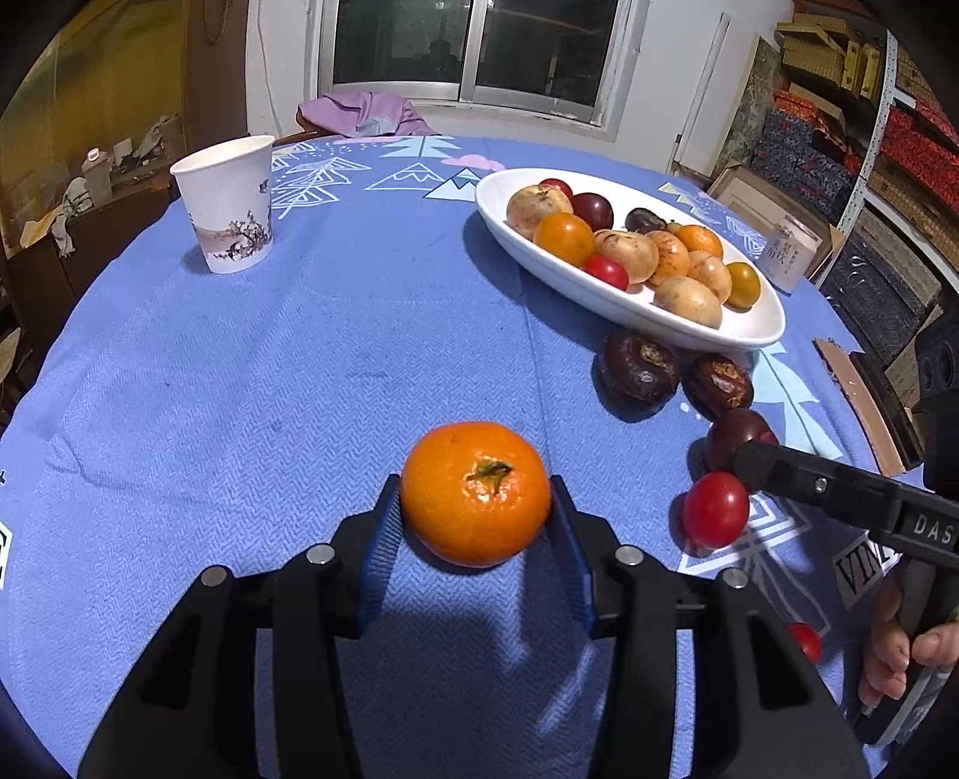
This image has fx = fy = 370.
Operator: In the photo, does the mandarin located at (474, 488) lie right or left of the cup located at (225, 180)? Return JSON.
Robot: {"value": "right"}
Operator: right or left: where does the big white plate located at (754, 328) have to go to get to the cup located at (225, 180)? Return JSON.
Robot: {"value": "left"}
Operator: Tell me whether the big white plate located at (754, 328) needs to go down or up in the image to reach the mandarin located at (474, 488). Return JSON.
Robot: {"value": "down"}
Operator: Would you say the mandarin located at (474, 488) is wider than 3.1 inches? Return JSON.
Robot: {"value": false}
